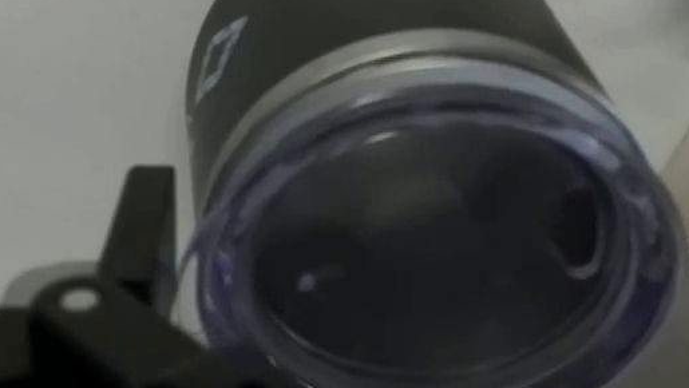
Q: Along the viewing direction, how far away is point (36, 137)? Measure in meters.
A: About 0.273 meters
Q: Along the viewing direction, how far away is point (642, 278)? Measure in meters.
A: About 0.174 meters
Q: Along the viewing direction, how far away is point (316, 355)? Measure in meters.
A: About 0.182 meters
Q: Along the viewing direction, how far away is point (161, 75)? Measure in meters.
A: About 0.268 meters
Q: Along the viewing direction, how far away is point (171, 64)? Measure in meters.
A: About 0.267 meters
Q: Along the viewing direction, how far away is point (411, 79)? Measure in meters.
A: About 0.156 meters
